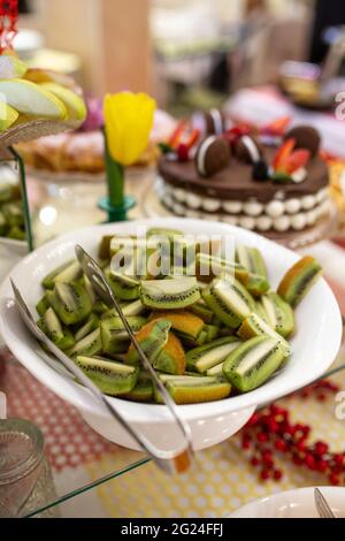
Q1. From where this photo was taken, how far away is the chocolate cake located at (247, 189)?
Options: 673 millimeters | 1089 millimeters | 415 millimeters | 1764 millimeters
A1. 1089 millimeters

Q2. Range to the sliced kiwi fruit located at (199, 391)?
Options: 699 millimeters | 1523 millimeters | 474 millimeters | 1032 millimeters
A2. 699 millimeters

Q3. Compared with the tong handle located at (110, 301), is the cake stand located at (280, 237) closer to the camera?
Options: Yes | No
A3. No

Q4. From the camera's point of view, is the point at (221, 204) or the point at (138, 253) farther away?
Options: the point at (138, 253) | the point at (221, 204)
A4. the point at (221, 204)

